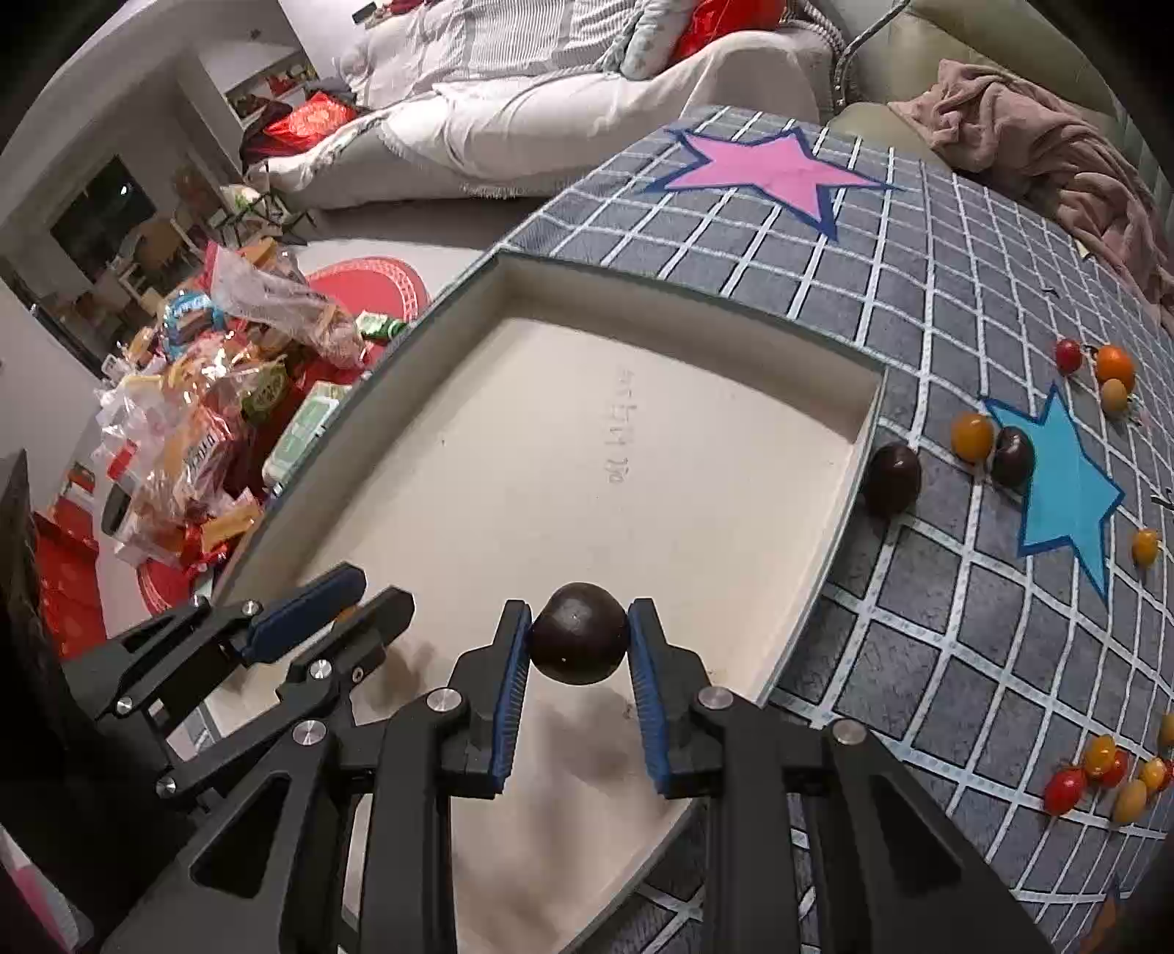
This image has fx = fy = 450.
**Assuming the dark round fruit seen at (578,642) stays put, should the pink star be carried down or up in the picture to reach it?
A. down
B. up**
A

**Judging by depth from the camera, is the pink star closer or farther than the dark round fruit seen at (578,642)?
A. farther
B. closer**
A

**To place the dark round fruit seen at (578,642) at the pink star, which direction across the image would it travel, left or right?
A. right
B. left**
A

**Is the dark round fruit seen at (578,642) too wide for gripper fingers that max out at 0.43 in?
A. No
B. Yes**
B

